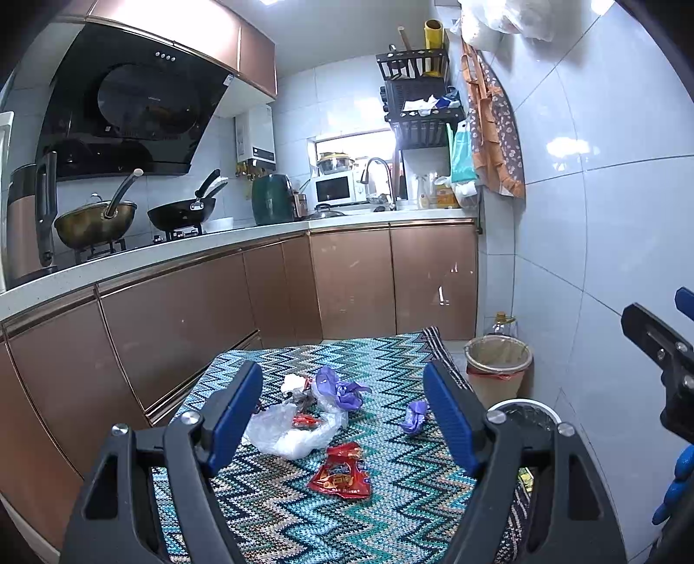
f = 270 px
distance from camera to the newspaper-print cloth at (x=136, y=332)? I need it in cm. No newspaper-print cloth in view, so I can't say.
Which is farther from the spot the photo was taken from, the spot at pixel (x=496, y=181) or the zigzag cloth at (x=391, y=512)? The spot at pixel (x=496, y=181).
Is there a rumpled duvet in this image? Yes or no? No.
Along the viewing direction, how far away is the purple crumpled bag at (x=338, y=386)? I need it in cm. About 43.2 centimeters.
